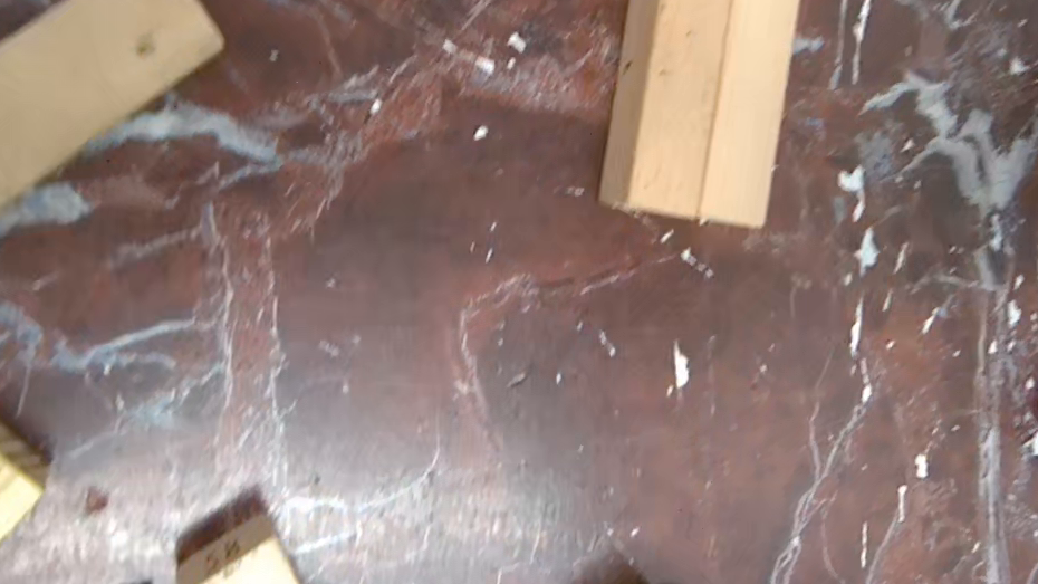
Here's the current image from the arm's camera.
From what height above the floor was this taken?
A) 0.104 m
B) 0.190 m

B

